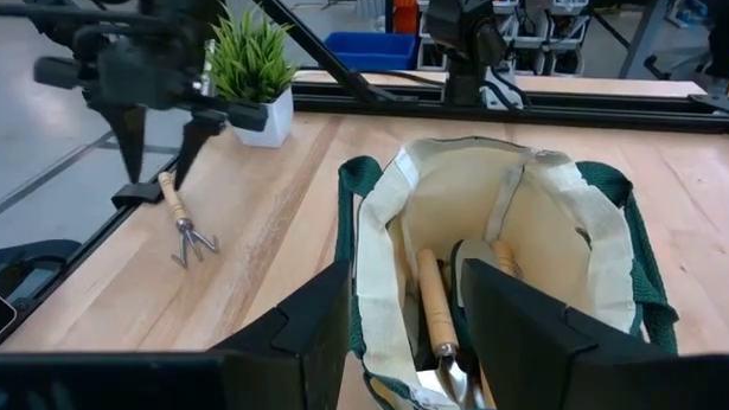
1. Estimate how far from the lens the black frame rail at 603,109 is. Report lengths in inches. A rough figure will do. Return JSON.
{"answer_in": 21}
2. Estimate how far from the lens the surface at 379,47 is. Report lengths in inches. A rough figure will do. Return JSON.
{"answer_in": 92}
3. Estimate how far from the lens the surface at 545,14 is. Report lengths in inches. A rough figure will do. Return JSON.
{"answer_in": 71}
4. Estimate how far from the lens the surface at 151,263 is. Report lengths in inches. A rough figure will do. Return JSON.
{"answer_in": 14}
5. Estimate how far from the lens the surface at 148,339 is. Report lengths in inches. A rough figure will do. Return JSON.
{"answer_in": 12}
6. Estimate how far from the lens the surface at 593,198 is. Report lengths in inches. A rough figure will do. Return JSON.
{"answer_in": 8}
